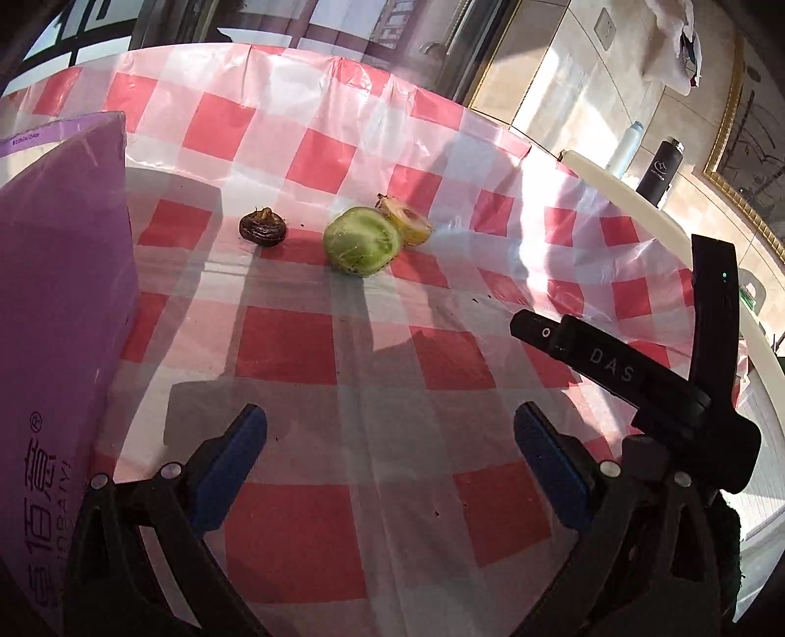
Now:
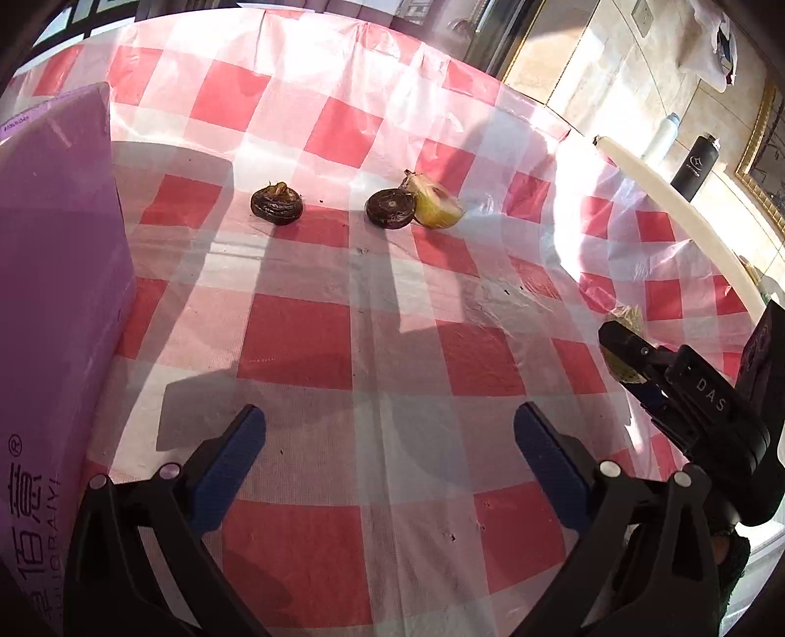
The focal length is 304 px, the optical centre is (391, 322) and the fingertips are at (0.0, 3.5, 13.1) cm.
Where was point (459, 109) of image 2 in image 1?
[426, 134]
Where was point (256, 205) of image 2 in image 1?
[245, 228]
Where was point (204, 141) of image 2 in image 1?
[195, 169]
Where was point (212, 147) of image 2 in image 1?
[202, 175]
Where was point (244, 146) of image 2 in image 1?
[231, 174]
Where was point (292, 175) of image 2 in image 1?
[276, 201]
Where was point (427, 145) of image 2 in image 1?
[397, 170]
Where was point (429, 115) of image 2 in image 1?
[399, 142]
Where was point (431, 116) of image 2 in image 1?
[401, 142]
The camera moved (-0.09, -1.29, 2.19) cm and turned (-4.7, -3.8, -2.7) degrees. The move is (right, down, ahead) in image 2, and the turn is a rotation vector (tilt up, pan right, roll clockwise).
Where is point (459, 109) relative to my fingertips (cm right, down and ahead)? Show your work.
In image 1: (426, 134)
Lens distortion: too large to triangulate
Estimated depth ≈ 22.9 cm
Right of the camera ≈ 6.5 cm
Down from the camera ≈ -20.2 cm
Offset = (right, down, depth) − fingertips = (6.5, -20.2, 22.9) − (0.0, 3.5, 13.1) = (6.5, -23.7, 9.8) cm
Between the fingers? no
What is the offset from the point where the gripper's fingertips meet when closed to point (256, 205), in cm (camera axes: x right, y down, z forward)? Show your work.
In image 1: (245, 228)
Lens distortion: too large to triangulate
Estimated depth ≈ 19.5 cm
Right of the camera ≈ -9.8 cm
Down from the camera ≈ -8.6 cm
Offset = (right, down, depth) − fingertips = (-9.8, -8.6, 19.5) − (0.0, 3.5, 13.1) = (-9.8, -12.1, 6.4) cm
Between the fingers? no
